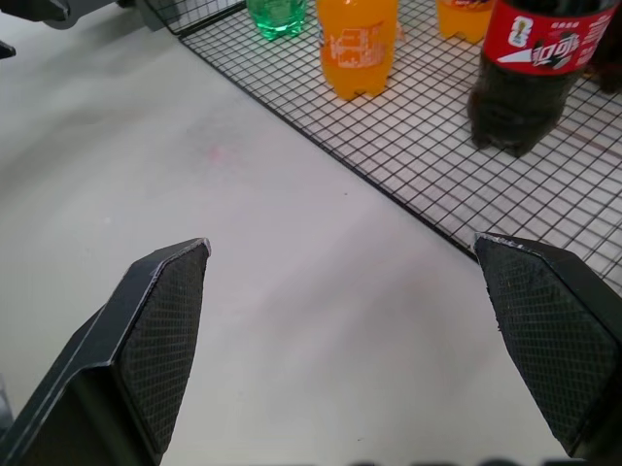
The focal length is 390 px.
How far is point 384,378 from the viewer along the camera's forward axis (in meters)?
0.191

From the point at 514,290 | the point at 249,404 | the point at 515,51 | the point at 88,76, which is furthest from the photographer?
the point at 88,76

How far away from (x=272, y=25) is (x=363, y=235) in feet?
0.875

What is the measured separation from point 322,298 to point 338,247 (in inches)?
1.47

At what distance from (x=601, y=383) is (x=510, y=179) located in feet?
0.764

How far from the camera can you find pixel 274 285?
22.9cm

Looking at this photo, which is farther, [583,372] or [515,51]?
[515,51]

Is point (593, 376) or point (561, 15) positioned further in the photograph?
point (561, 15)

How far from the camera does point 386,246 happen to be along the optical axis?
0.239m

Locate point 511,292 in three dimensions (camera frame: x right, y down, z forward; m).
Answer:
(0.046, 0.014, 0.085)

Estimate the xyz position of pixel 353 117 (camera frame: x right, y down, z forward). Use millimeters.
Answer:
(39, -95, 320)

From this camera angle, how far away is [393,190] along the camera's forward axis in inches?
10.53

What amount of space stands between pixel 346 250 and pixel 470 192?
97 millimetres

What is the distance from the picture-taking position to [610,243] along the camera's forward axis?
226mm

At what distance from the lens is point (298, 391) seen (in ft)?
0.627

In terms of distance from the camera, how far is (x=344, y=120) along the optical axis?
1.048 ft

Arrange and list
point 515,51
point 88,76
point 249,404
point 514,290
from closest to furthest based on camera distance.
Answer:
point 514,290
point 249,404
point 515,51
point 88,76

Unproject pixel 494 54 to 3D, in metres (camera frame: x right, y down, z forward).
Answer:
(0.114, -0.108, 0.231)

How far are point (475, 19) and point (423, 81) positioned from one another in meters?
0.072

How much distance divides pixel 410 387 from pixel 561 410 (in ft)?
0.413

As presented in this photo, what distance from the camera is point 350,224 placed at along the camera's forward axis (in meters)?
0.252

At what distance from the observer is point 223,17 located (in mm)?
442

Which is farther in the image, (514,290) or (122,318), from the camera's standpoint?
(514,290)
